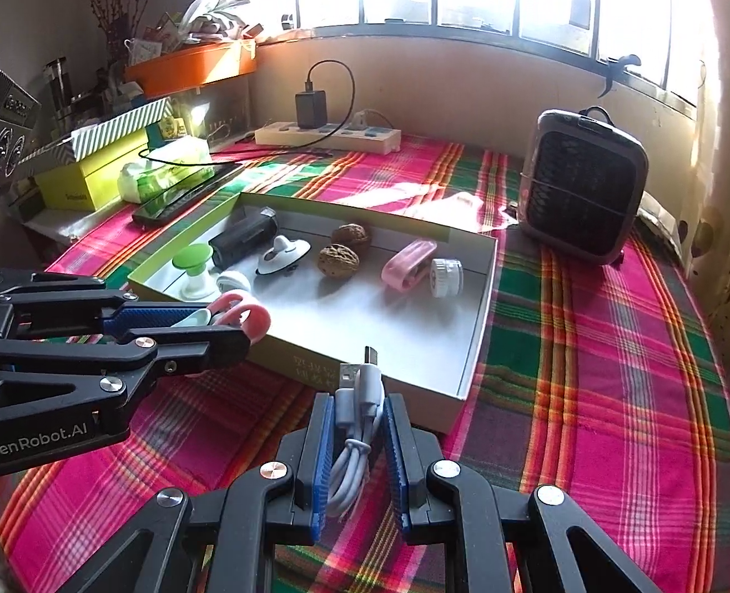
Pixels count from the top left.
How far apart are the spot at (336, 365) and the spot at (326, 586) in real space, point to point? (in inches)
Approximately 4.1in
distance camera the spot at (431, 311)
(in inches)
Approximately 9.1in
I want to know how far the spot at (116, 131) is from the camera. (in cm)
Approximately 37.4cm
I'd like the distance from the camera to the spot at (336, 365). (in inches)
Approximately 6.3in
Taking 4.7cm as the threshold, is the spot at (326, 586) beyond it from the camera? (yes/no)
Yes
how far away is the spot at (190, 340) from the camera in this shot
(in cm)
Approximately 11.7cm
